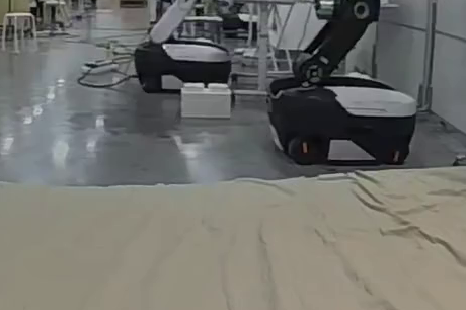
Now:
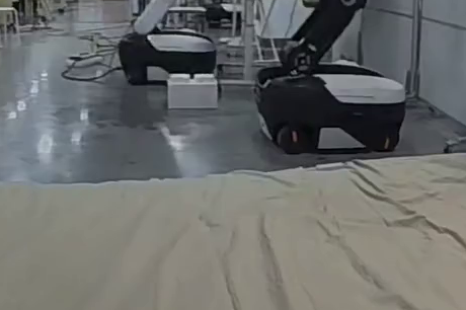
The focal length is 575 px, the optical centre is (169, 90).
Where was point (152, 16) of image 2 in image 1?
[168, 25]
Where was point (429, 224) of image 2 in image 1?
[422, 234]
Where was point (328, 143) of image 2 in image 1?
[338, 154]
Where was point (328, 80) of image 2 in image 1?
[339, 92]
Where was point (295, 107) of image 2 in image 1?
[305, 118]
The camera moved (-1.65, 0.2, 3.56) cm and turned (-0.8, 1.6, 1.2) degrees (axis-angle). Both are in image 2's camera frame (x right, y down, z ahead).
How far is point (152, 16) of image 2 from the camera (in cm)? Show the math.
Same point in image 1: (168, 25)
Lens distortion: small
Without the rotation = (168, 25) rotated by (0.8, -1.6, -1.2) degrees = (150, 17)
Parallax in x = 150 − 152 = -2 px, too small to triangulate
Estimated depth ≈ 421.9 cm
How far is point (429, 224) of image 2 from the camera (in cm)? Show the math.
Same point in image 1: (422, 234)
Lens distortion: too large to triangulate
Estimated depth ≈ 75.5 cm
